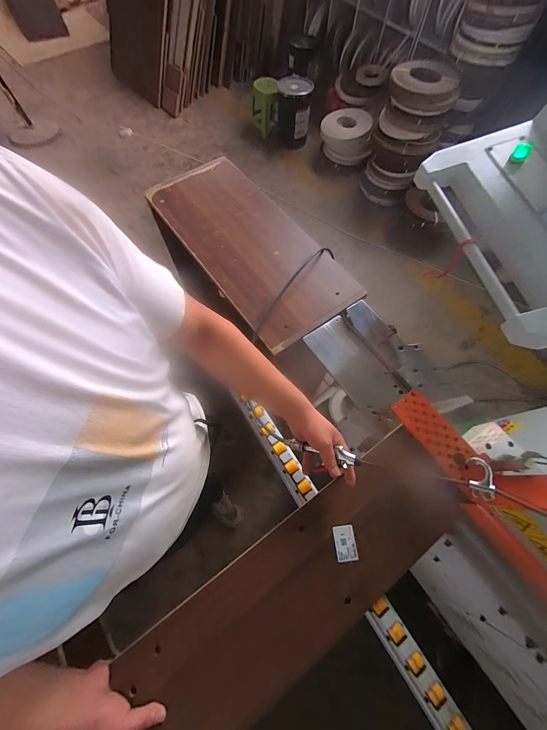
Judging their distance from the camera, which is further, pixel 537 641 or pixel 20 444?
pixel 537 641

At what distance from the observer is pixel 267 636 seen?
490 mm

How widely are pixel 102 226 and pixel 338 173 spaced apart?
2.73 meters

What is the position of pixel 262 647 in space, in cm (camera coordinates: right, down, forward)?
(-2.1, 50.8, 48.1)

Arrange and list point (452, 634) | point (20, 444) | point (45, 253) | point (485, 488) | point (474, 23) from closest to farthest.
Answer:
point (20, 444) < point (45, 253) < point (485, 488) < point (452, 634) < point (474, 23)

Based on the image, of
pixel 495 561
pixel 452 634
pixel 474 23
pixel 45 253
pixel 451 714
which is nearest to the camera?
pixel 45 253

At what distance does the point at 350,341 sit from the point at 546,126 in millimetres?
599

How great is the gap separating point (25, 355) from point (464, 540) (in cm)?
82.2

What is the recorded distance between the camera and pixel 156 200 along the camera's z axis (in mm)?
920

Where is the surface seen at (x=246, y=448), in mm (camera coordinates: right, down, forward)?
(-155, 485, 1556)

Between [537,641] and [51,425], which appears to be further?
[537,641]

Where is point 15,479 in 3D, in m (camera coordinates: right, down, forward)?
(-0.169, 0.075, 0.176)

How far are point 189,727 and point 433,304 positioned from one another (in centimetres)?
215.4

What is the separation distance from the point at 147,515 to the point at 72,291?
0.24m

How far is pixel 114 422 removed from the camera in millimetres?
236

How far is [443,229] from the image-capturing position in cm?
184.9

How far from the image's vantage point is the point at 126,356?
0.846 ft

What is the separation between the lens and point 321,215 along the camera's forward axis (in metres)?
2.21

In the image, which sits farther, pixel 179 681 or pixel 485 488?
pixel 179 681

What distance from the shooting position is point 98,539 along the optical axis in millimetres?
238

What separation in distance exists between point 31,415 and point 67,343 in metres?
0.06

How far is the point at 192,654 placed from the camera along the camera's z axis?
1.593ft

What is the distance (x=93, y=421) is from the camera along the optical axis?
0.22 meters
